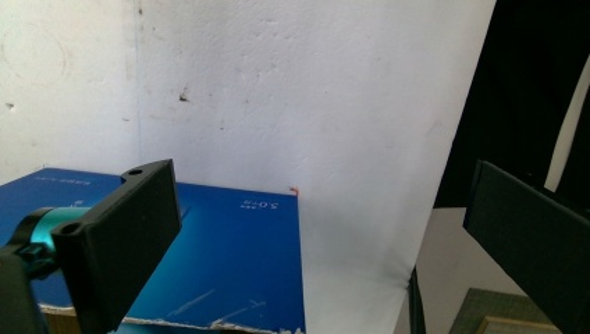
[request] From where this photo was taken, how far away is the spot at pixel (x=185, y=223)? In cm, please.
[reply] ~22.7 cm
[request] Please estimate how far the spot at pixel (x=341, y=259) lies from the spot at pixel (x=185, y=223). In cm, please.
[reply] ~17.8 cm
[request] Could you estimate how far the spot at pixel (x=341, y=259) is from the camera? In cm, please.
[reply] ~33.0 cm
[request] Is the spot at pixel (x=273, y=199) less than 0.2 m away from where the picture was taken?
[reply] no
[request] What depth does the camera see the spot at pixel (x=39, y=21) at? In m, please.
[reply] ~0.248 m
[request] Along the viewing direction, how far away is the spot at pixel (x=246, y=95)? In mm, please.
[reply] ~271 mm
